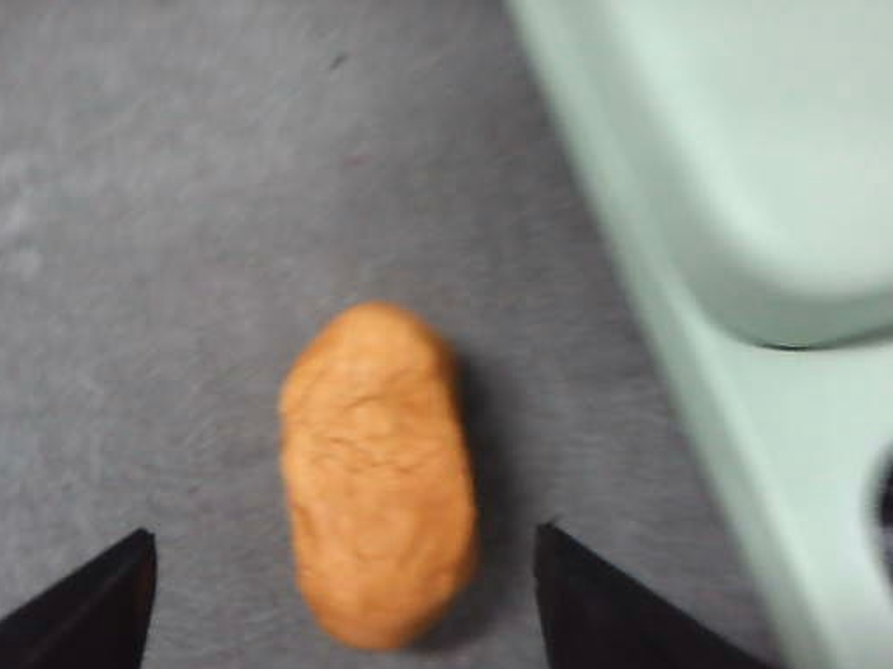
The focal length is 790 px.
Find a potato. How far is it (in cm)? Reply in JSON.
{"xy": [377, 474], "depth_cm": 20.4}
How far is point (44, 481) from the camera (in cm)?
24.8
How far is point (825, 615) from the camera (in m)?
0.169
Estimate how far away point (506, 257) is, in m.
0.261
